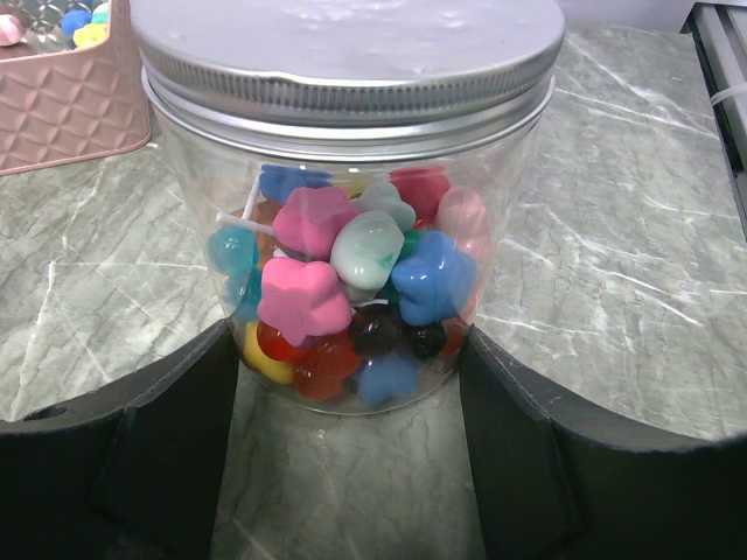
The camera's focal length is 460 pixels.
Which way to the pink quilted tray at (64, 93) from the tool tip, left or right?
left
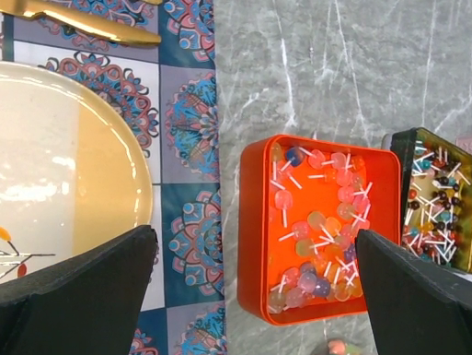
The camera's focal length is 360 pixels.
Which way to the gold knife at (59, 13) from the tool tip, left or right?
left
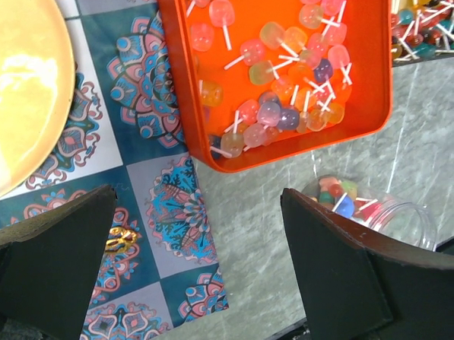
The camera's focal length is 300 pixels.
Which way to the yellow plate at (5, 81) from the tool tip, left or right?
left
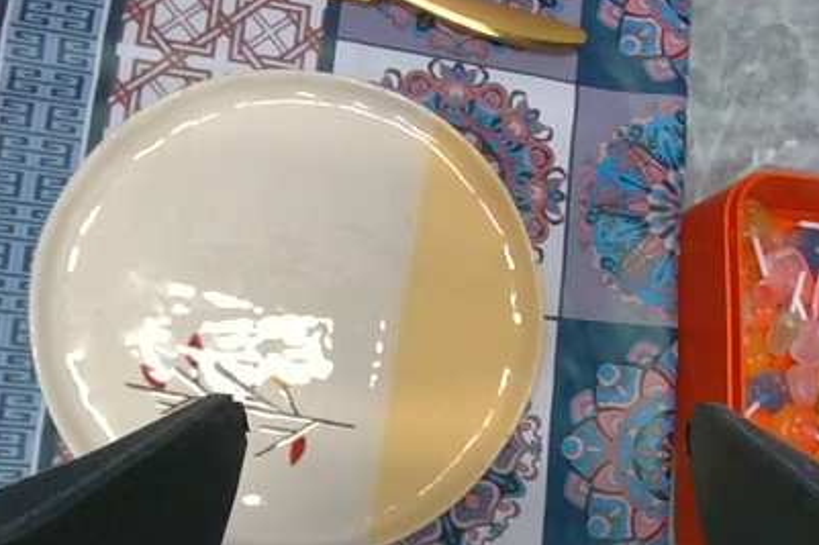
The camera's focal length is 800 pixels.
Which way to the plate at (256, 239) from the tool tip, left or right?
left
